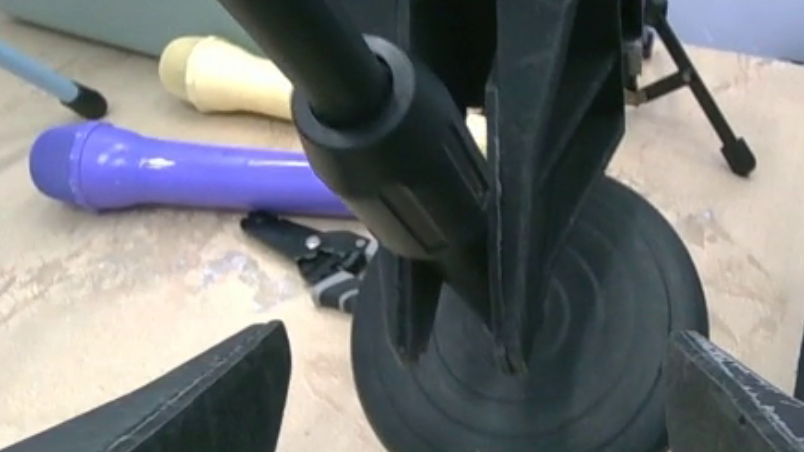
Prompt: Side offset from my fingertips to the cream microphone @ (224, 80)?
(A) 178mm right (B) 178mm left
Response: (B) 178mm left

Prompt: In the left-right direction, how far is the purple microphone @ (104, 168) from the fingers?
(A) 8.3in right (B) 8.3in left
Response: (B) 8.3in left

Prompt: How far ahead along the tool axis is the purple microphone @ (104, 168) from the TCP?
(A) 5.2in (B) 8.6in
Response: (B) 8.6in

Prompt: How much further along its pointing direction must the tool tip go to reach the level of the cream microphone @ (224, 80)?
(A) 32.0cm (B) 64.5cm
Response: (A) 32.0cm

